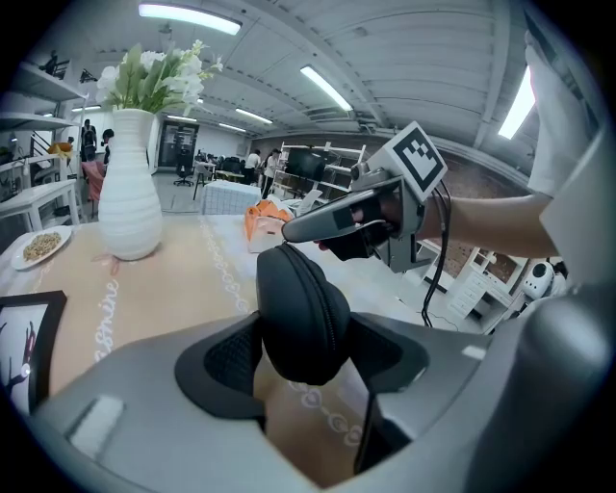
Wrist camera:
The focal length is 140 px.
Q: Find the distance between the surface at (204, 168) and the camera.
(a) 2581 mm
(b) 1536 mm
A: (a) 2581 mm
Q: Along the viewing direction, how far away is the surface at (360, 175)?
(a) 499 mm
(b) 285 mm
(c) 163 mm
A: (c) 163 mm
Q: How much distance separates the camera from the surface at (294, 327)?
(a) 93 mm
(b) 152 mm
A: (a) 93 mm
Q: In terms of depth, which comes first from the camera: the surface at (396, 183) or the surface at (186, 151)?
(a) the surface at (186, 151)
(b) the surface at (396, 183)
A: (b) the surface at (396, 183)
